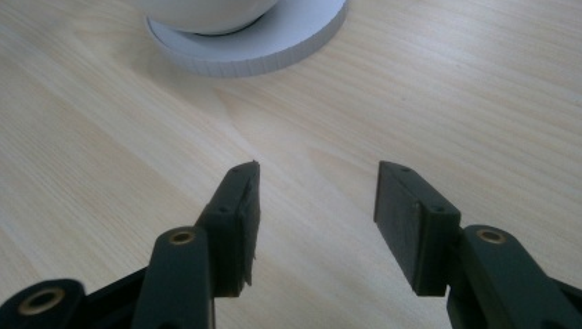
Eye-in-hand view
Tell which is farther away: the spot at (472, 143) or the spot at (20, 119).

The more distant is the spot at (20, 119).

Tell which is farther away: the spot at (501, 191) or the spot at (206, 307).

The more distant is the spot at (501, 191).

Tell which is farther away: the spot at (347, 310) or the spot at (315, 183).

The more distant is the spot at (315, 183).

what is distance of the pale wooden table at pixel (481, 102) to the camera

Looks like 17.8 cm.

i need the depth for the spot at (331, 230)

Depth: 15.6 cm.

